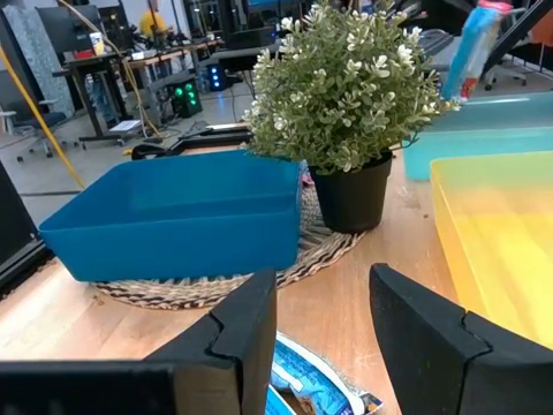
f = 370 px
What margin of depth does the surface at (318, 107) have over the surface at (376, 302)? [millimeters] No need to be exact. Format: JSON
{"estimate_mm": 212}
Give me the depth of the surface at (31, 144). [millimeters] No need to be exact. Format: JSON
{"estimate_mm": 4200}
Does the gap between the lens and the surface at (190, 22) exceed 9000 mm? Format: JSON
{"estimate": false}
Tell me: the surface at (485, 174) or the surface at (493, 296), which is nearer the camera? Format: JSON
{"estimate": "surface at (493, 296)"}
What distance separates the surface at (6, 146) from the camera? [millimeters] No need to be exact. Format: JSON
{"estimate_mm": 4132}
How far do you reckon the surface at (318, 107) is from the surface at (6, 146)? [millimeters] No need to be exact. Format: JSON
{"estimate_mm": 4886}
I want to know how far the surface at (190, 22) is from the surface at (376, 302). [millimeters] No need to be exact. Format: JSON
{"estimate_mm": 4877}
